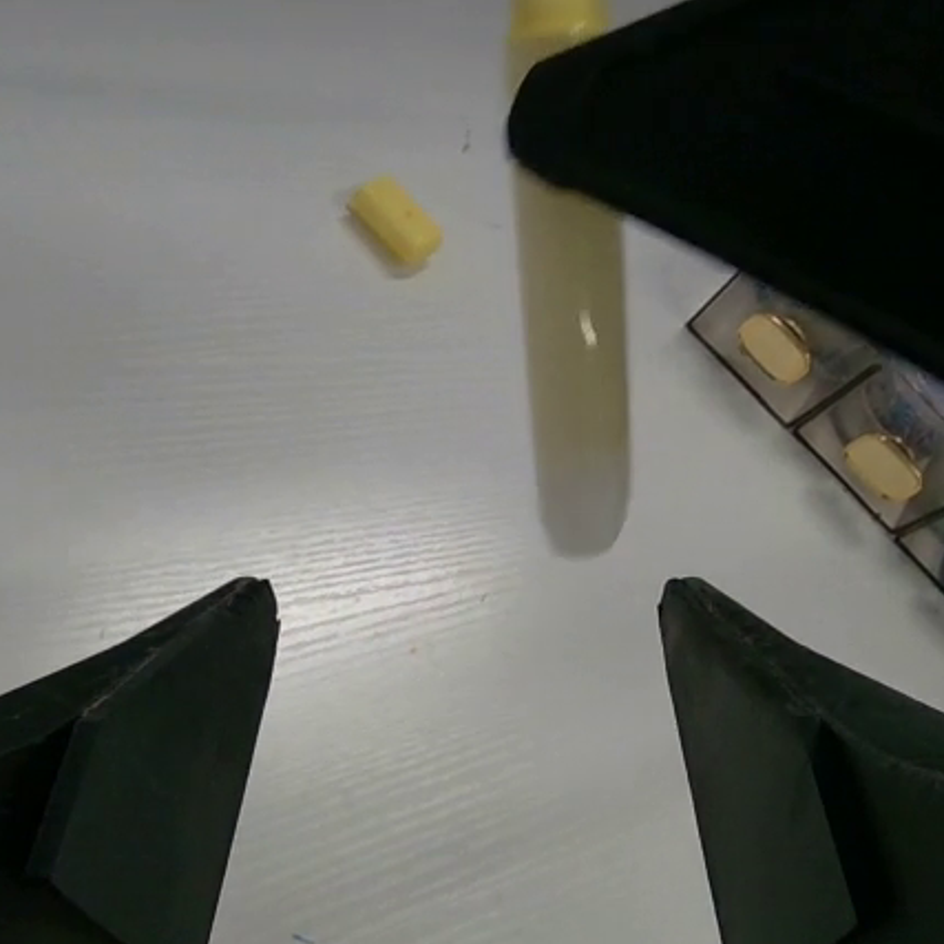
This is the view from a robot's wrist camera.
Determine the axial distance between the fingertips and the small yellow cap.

24.8 cm

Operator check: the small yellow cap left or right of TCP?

Left

